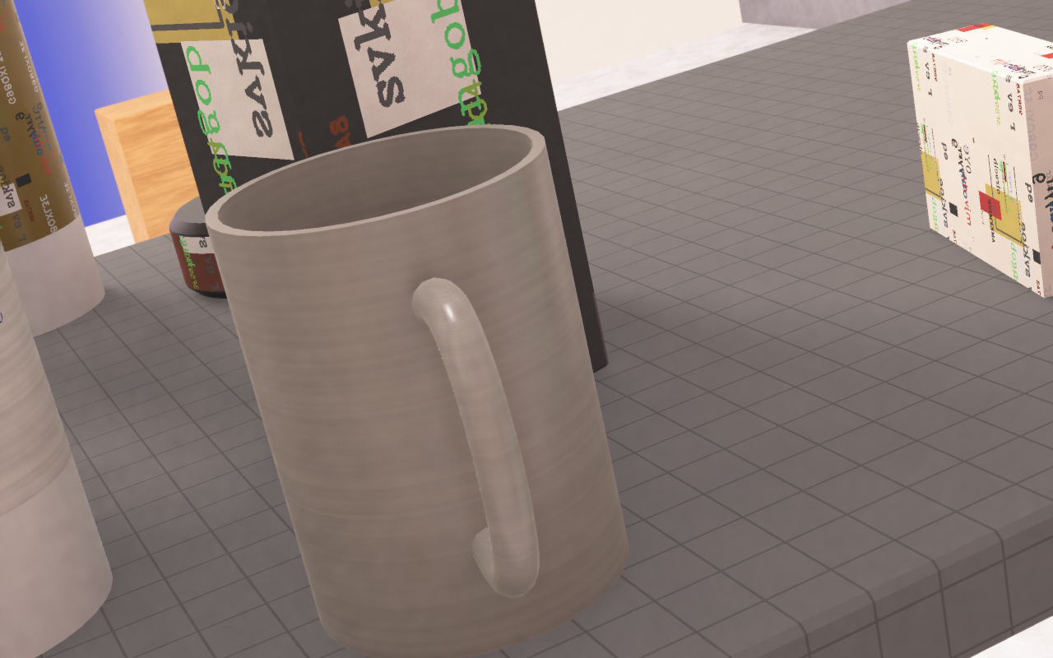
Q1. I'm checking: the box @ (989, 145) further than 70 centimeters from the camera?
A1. No.

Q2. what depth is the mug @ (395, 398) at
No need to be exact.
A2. About 35 centimeters.

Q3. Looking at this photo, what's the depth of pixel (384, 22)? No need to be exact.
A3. About 44 centimeters.

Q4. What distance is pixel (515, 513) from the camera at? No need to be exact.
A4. About 32 centimeters.

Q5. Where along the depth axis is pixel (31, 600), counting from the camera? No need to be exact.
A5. About 41 centimeters.

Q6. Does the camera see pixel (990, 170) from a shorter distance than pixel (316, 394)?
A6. No.

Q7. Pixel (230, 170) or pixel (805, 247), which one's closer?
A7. Pixel (230, 170).

